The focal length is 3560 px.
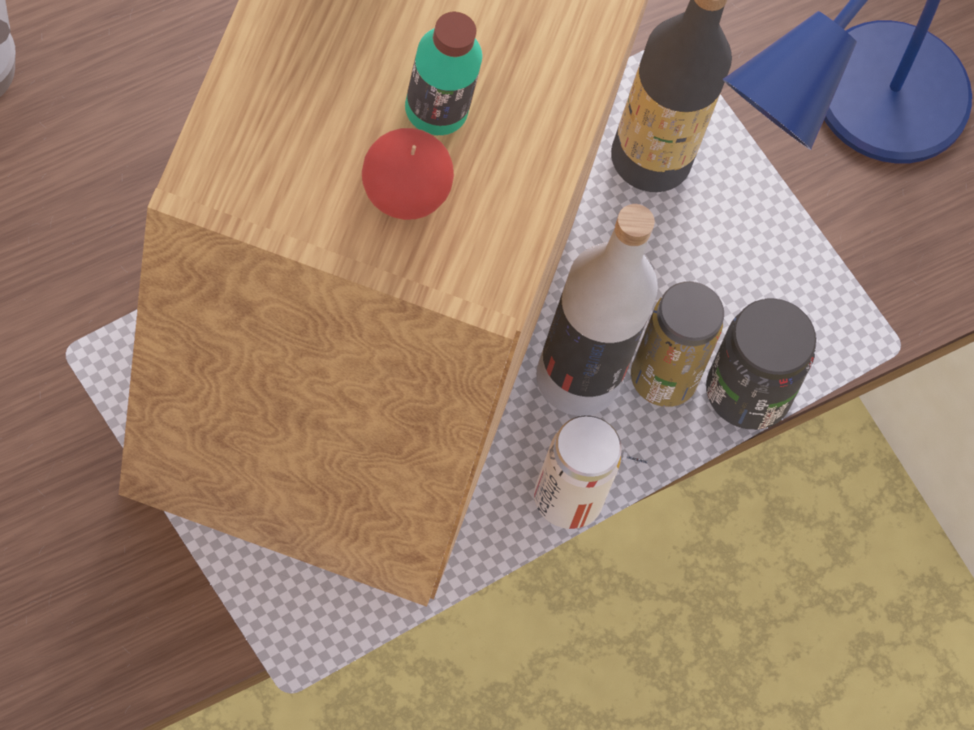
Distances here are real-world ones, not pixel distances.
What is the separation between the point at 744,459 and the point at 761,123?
96.0cm

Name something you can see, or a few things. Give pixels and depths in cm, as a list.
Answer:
- bottle [444,75]: 255.2 cm

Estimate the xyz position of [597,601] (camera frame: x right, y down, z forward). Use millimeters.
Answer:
(127, 271, 4084)

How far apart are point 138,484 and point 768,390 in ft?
1.79

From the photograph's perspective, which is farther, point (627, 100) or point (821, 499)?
point (821, 499)

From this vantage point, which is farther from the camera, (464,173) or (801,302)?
(801,302)

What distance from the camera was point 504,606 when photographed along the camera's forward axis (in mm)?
4066

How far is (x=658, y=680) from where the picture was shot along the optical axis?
13.296 ft

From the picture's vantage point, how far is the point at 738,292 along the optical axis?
320.8 centimetres

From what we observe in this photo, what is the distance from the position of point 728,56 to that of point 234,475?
22.42 inches

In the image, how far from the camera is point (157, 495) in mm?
3019

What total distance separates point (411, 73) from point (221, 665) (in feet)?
1.99

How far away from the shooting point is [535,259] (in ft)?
8.51

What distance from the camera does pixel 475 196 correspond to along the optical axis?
2609mm

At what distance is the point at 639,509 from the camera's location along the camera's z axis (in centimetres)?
414.0

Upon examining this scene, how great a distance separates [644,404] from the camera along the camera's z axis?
10.327 feet

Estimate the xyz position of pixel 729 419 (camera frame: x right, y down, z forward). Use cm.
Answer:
(21.4, 4.8, 313.9)

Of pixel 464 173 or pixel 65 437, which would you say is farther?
pixel 65 437
